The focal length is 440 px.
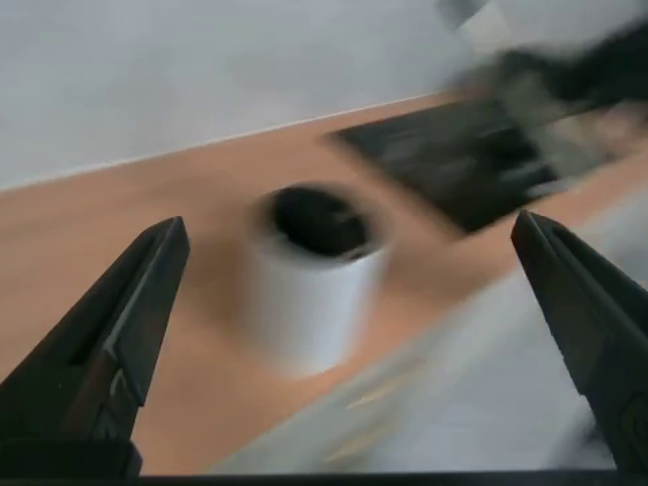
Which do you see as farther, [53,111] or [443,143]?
[443,143]

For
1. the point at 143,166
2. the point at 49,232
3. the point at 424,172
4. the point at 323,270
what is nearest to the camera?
the point at 323,270

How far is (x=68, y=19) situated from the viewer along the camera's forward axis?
2.106ft

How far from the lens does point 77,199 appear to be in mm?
737

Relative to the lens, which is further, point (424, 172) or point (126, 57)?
point (424, 172)

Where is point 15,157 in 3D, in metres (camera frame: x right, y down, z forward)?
(-0.512, -0.142, 0.718)

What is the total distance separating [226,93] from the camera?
903 mm

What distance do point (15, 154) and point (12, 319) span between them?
31.6 centimetres

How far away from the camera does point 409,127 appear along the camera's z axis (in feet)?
3.887

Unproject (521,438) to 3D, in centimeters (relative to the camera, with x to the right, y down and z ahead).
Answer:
(65.8, 65.0, 145.0)

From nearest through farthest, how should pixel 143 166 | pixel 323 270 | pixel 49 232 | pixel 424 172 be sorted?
1. pixel 323 270
2. pixel 49 232
3. pixel 143 166
4. pixel 424 172

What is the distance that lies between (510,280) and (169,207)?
2.067 feet

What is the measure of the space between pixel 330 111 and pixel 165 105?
0.456m

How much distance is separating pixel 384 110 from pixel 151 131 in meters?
0.669

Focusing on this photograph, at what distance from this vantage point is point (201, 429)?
0.491 m

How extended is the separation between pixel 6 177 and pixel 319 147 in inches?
24.13

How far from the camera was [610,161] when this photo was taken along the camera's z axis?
1.211 metres

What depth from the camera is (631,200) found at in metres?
1.140

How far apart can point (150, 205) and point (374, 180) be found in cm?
46.6

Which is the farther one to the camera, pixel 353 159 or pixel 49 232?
pixel 353 159

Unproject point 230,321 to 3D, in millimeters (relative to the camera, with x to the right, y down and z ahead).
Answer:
(-131, 110, 610)

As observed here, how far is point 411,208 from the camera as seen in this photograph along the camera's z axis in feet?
2.995

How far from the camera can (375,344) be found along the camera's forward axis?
63.3 cm
